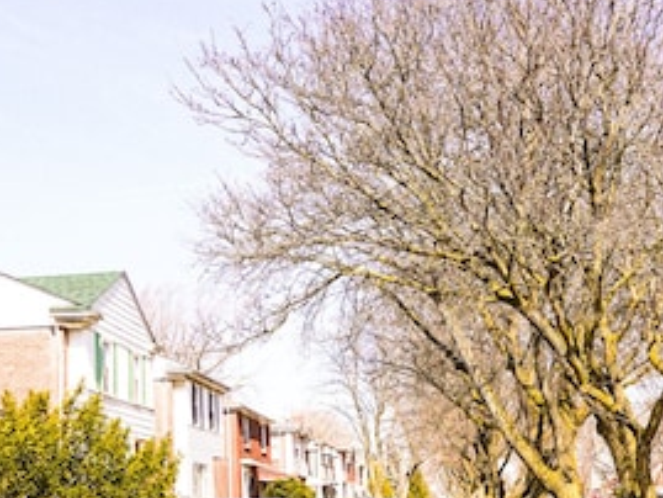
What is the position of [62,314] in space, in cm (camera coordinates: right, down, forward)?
(-645, 157, 2959)

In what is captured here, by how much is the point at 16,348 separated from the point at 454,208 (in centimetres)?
1542

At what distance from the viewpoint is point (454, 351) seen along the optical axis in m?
28.7

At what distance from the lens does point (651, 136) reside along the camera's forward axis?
17.4m

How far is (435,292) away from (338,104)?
384 centimetres

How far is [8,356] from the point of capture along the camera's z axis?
29776 mm

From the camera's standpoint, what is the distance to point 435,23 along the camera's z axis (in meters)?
18.7

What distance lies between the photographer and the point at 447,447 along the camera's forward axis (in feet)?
242

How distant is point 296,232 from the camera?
1929cm

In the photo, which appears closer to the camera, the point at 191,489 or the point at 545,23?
the point at 545,23

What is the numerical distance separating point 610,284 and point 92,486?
875cm

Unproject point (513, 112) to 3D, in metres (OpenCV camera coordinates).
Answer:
(2.59, -1.93, 17.53)

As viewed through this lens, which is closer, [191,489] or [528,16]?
[528,16]

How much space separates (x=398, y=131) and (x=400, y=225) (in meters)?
2.06

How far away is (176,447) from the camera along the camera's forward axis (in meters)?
42.2

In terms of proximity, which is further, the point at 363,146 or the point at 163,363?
the point at 163,363

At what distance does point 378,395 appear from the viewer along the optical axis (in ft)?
201

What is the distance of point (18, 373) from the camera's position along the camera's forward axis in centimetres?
2967

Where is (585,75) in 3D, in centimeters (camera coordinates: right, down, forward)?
(345, -236, 1684)

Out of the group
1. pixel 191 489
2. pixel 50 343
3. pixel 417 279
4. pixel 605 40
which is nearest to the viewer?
pixel 605 40

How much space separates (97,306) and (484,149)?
1596 cm

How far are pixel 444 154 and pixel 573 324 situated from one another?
3.68 metres

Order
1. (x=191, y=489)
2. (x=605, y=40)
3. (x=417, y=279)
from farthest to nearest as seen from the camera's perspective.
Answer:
(x=191, y=489)
(x=417, y=279)
(x=605, y=40)
